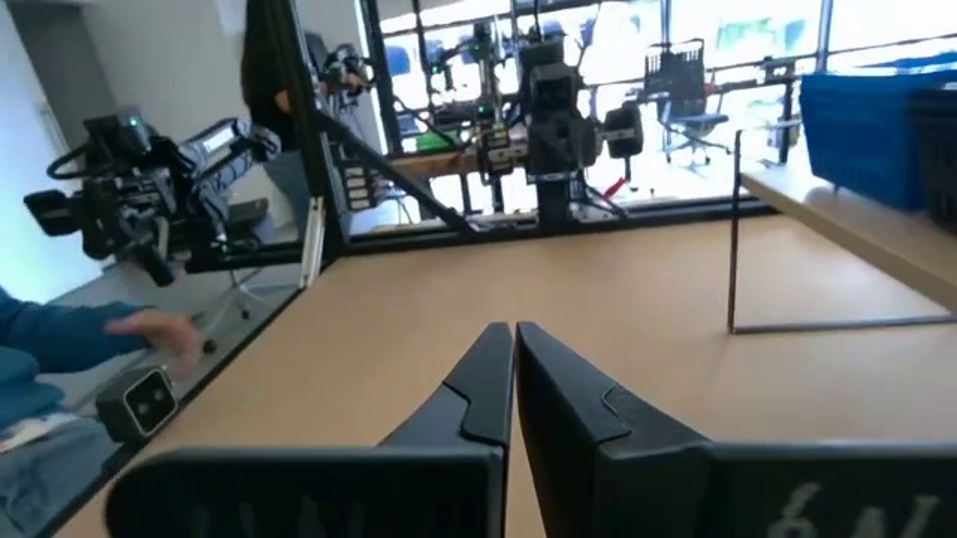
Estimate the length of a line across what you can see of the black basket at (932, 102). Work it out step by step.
Physical span ~ 6.0 cm
Opposite edges: (933, 90), (933, 220)
Span in the image = 220 - 90 = 130 px
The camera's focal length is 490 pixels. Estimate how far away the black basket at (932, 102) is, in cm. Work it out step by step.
Depth = focal length * physical span / span in the image = 490 * 6.0 / 130 = 22.6 cm
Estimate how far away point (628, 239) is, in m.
0.725
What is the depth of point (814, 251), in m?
0.587
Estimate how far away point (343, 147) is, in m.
0.828
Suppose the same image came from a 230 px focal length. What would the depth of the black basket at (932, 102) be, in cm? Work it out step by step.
Depth = focal length * physical span / span in the image = 230 * 6.0 / 130 = 10.6 cm
